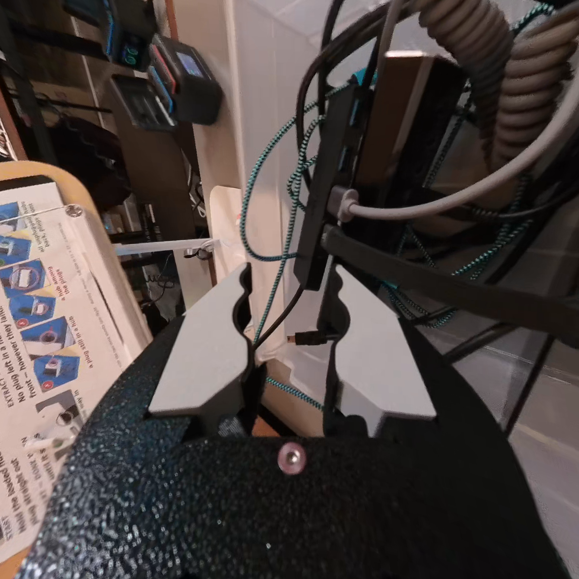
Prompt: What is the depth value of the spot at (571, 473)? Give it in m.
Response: 0.107 metres

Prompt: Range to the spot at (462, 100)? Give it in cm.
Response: 14.0 centimetres

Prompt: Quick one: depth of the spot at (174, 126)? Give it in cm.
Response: 28.2 centimetres

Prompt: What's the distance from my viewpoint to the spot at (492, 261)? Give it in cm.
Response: 15.0 centimetres

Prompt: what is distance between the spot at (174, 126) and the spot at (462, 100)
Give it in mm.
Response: 285 millimetres

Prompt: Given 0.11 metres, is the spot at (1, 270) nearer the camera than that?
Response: no

